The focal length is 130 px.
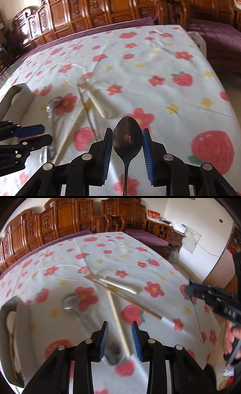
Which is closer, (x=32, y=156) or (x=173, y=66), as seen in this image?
(x=32, y=156)

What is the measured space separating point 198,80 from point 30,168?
0.404 m

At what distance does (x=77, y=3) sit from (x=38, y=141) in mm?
1402

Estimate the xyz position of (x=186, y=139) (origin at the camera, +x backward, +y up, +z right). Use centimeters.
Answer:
(-17.5, -6.3, 10.1)

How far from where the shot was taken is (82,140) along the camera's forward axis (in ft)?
0.703

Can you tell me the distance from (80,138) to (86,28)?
1288 mm

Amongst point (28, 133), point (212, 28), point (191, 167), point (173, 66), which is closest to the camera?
point (191, 167)

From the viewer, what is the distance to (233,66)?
0.590 m

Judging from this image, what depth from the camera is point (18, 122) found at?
283mm

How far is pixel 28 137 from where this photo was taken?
0.581 ft

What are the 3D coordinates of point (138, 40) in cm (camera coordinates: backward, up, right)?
(-44.2, 21.0, 6.5)

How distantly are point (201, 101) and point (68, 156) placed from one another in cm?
26.2

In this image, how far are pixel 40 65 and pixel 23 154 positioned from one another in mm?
545

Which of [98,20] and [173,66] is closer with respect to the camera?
[173,66]

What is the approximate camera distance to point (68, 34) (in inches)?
49.25

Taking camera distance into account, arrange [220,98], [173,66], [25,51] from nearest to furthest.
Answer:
[220,98]
[173,66]
[25,51]

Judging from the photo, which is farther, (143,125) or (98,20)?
(98,20)

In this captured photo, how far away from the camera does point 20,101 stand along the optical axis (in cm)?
29.5

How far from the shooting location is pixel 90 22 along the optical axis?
1.141m

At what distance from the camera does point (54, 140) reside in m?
0.226

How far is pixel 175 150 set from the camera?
0.550 feet

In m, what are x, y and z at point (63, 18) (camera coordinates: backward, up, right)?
(-1.144, 0.882, -0.634)

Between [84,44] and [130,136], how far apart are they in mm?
541
